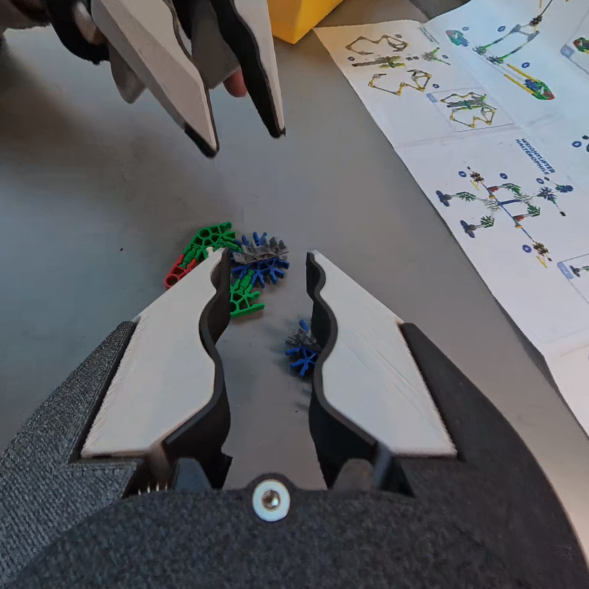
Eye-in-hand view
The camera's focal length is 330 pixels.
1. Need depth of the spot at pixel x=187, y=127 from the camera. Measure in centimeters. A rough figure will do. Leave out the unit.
13
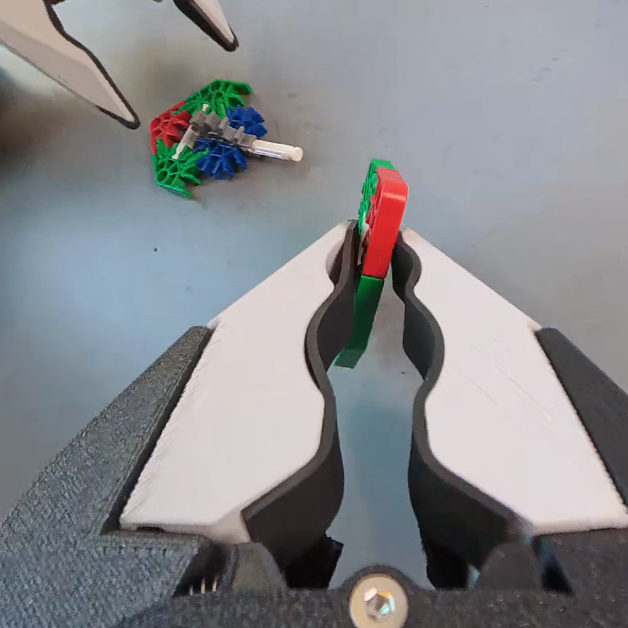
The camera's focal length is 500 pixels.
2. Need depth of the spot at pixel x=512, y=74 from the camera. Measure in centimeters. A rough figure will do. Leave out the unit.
19
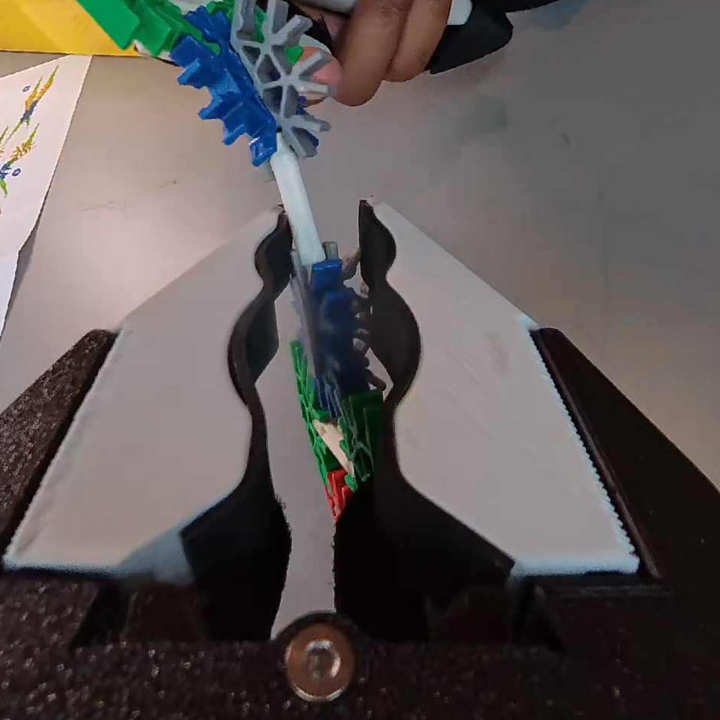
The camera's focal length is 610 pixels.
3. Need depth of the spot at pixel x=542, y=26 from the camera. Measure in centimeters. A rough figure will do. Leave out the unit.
28
